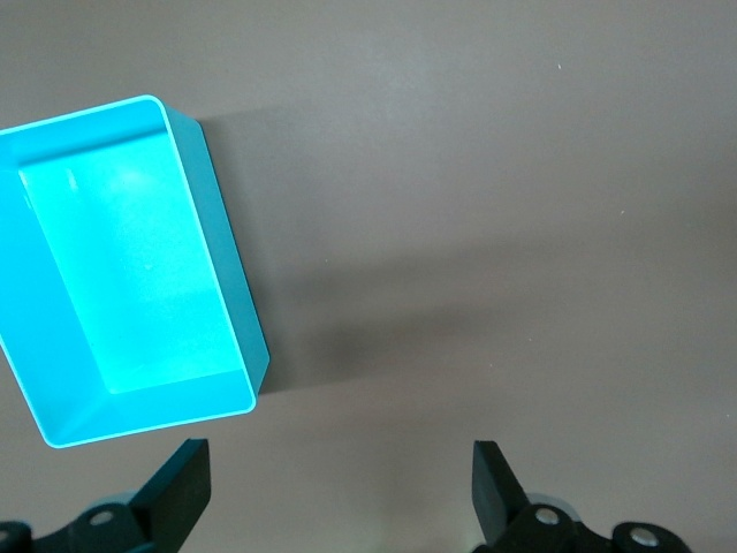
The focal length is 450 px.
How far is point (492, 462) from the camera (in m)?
0.132
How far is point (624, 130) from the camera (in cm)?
48.6
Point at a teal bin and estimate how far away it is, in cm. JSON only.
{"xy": [131, 334], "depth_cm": 55.8}
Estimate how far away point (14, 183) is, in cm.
50.0
